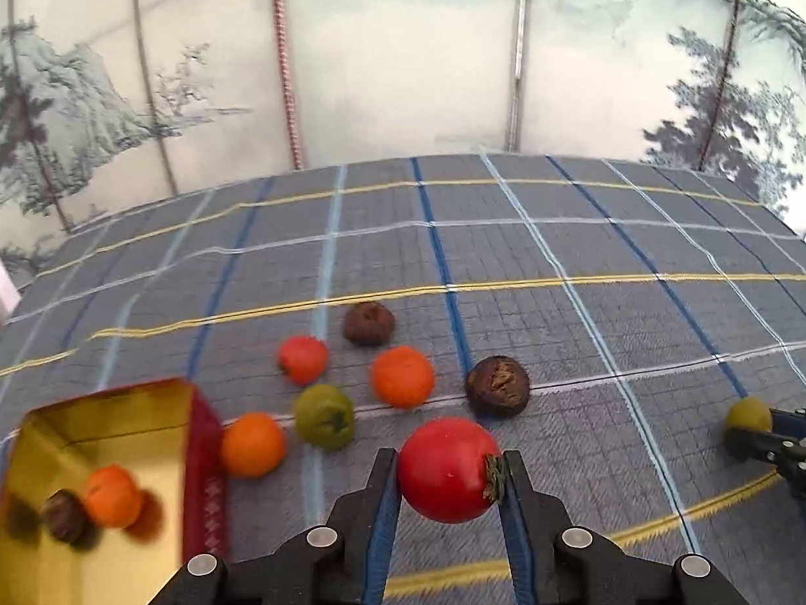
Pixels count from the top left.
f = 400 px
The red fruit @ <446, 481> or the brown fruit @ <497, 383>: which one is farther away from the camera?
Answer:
The brown fruit
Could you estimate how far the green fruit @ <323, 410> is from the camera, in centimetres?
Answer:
20.8 centimetres
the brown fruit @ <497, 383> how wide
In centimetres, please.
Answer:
3.9 centimetres
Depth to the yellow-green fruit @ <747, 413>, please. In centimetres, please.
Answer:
20.7 centimetres
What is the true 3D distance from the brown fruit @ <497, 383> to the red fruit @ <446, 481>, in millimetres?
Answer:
124 millimetres
